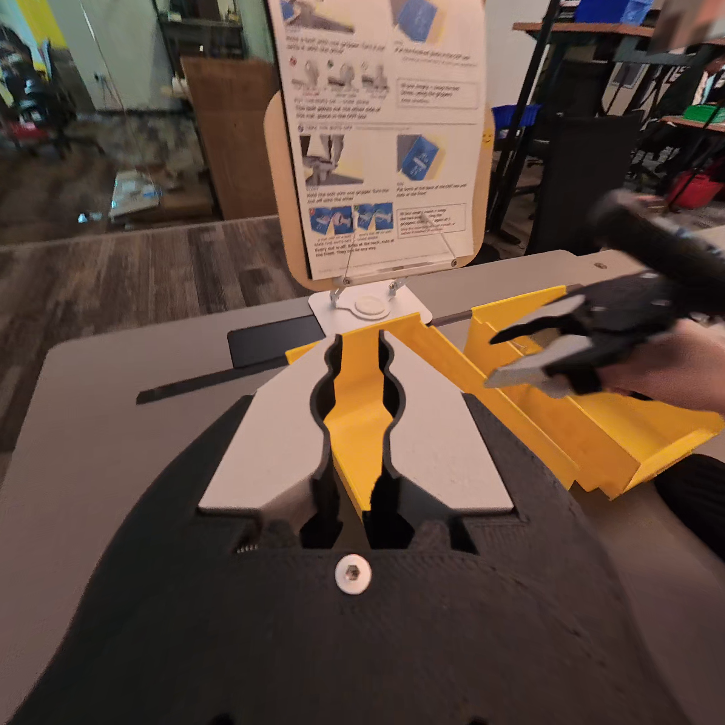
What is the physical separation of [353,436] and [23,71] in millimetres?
6657

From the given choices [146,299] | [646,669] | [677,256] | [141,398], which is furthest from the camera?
[146,299]

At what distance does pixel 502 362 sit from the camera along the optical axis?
18.00 inches

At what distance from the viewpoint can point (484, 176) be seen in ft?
1.588

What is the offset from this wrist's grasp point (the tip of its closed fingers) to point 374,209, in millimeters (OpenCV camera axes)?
(18, -204, 281)

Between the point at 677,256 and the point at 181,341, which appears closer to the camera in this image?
the point at 677,256

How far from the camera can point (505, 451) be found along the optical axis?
0.076 meters

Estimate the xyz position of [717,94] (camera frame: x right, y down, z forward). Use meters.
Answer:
(3.391, -2.558, 2.904)

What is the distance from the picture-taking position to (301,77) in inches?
13.51

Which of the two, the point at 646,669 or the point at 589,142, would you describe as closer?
the point at 646,669

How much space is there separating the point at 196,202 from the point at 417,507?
300.4cm

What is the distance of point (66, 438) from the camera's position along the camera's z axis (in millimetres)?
398

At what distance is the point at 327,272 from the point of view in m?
0.434

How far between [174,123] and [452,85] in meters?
6.488

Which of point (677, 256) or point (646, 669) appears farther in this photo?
point (677, 256)

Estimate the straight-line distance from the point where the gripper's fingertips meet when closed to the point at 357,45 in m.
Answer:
0.407

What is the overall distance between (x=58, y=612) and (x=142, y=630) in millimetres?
396

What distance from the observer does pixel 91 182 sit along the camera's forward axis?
117.36 inches

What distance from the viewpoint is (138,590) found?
0.052 meters

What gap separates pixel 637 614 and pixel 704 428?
0.890 ft

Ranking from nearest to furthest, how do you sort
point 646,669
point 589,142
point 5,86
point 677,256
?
1. point 646,669
2. point 677,256
3. point 589,142
4. point 5,86

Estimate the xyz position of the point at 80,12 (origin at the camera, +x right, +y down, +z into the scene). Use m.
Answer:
(-4.018, -4.992, 4.335)

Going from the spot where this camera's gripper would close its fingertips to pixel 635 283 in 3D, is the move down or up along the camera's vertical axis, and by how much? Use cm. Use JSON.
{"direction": "up", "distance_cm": 5.1}

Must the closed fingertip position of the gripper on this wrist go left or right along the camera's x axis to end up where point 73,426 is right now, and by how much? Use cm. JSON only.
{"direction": "left", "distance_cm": 39.0}

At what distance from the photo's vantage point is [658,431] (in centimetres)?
45.9

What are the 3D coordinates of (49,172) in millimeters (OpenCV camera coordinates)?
(-3202, -1942, 3113)

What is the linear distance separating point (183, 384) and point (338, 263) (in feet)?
0.992
